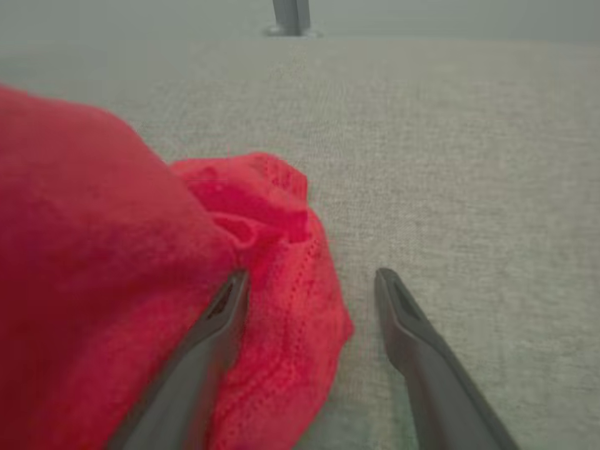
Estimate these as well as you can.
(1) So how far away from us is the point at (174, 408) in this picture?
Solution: Close to 2.3 inches.
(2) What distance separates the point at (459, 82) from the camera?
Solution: The depth is 7.0 inches.
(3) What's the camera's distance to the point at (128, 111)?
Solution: About 7.4 inches.
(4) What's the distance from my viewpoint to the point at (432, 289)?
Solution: The depth is 4.0 inches.
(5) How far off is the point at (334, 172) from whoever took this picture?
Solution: Roughly 5.5 inches from the viewpoint.
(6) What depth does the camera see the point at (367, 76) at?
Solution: Depth: 7.5 inches.
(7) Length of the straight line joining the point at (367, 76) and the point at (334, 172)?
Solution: Around 3.4 inches.
